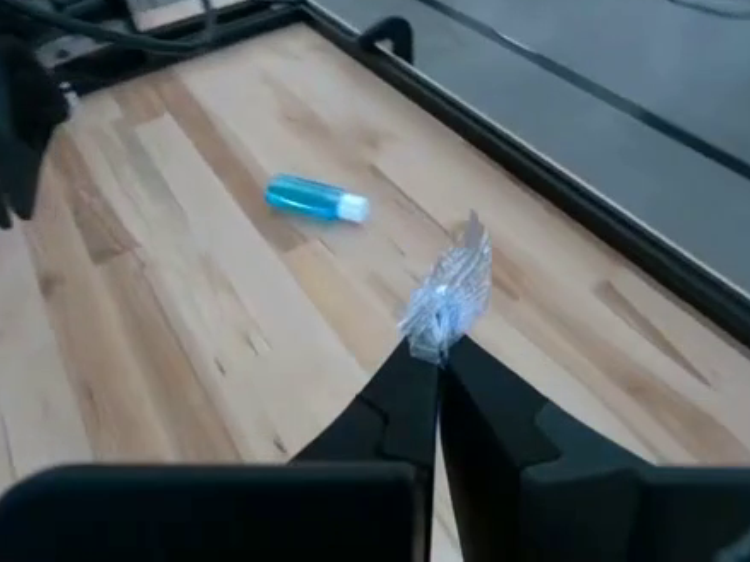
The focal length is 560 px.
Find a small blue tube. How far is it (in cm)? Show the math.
Pixel: (301, 195)
Edge pixels: (266, 188), (368, 211)
Apparent span = √((368 - 266)² + (211 - 188)²) = 105 px
True span ≈ 9.6 cm
Depth = focal length × true span / apparent span = 560 × 9.6 / 105 = 51.2 cm
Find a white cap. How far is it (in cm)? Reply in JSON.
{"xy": [354, 205], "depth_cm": 47.3}
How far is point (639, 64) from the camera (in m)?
2.37
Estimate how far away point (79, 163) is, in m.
0.56
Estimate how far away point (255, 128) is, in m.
0.59
